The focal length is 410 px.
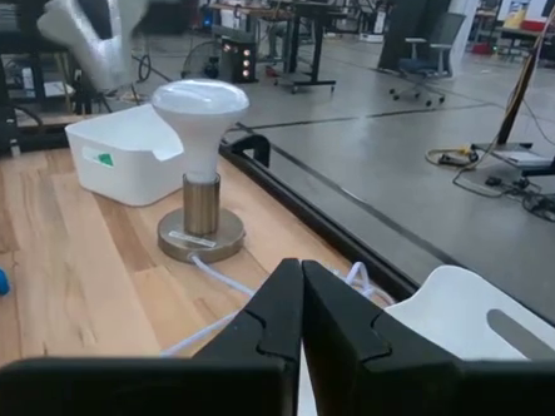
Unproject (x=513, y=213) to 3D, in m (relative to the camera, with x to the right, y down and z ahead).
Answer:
(1.483, 0.035, 2.614)

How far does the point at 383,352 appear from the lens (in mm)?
59

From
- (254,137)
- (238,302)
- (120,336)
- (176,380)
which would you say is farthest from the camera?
(254,137)

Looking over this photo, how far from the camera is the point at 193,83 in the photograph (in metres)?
0.39

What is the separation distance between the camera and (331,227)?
0.49 m

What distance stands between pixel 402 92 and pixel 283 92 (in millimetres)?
1496

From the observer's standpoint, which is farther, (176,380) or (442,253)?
(442,253)

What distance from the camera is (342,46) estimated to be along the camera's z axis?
19.425 ft

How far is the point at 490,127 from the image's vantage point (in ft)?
13.78

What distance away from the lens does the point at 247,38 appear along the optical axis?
4.54 meters

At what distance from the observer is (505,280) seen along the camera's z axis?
1.98 metres

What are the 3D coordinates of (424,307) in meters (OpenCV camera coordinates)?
(0.118, 0.080, 0.332)

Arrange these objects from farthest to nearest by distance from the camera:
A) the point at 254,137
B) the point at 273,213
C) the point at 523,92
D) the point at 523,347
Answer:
the point at 523,92 > the point at 254,137 > the point at 273,213 > the point at 523,347

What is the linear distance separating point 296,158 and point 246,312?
9.870 feet

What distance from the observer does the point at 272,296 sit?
8.0 centimetres

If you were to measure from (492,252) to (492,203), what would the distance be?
25.84 inches

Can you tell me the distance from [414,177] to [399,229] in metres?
0.86

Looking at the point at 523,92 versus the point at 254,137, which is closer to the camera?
the point at 254,137

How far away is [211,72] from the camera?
457.2 cm

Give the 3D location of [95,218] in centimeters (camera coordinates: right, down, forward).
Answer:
(-22.1, 1.3, 48.6)

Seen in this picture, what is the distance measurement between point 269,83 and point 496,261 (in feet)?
11.92

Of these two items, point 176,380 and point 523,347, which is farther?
point 523,347

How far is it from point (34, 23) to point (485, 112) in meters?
5.13
